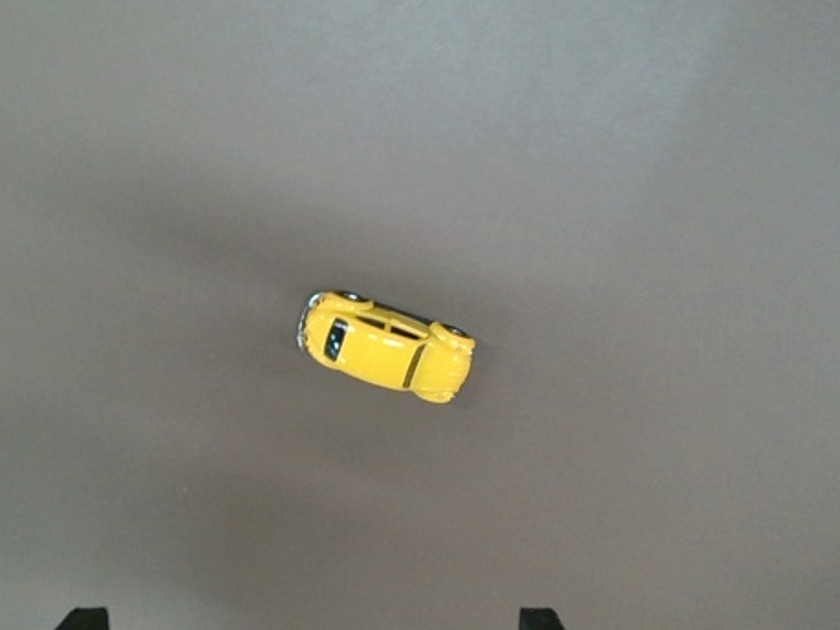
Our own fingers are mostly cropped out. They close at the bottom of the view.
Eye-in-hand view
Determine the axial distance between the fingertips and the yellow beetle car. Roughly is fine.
10 inches
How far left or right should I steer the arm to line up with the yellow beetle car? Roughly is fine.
right 1 inch
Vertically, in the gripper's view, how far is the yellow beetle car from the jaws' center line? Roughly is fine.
up 2 inches
